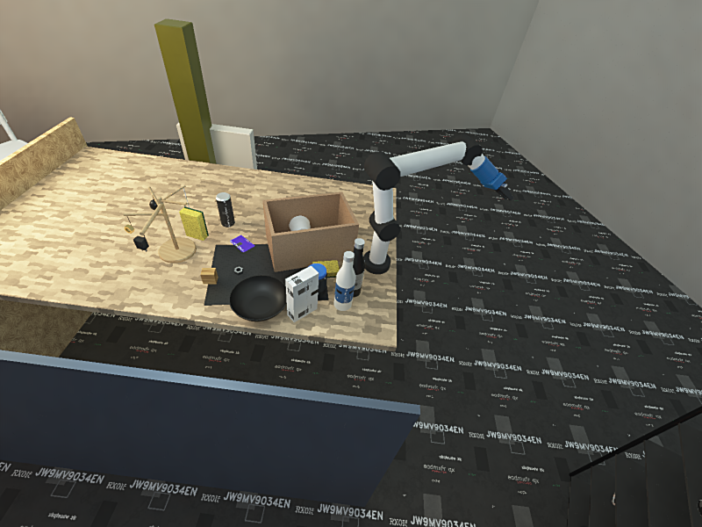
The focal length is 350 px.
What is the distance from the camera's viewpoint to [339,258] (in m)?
1.306

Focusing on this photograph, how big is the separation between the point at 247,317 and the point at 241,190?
2.351 feet

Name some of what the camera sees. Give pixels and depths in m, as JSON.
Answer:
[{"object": "bowl", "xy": [258, 298], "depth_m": 1.157}, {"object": "can", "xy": [225, 209], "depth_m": 1.327}, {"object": "block", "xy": [209, 276], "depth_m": 1.155}, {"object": "box", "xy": [302, 293], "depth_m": 1.039}]

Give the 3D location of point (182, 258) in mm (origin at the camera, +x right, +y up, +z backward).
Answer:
(-592, 17, -1235)

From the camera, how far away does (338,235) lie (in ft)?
4.006

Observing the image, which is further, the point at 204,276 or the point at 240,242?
the point at 240,242

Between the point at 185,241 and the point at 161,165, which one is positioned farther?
the point at 161,165

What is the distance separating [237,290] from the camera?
1135 mm

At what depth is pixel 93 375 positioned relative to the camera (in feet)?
2.440

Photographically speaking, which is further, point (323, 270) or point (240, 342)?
point (240, 342)

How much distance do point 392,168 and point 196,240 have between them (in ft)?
2.637

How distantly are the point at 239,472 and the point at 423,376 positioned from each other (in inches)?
38.88

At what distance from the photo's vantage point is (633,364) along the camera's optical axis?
6.572 feet

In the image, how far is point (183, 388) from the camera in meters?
0.749

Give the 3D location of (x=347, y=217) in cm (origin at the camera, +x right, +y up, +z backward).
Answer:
(-1.5, 17.0, -129.6)

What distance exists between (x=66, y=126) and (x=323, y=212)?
1260 millimetres

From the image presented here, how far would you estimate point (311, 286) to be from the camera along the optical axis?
1.052m

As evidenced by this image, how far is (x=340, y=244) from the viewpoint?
1255 millimetres
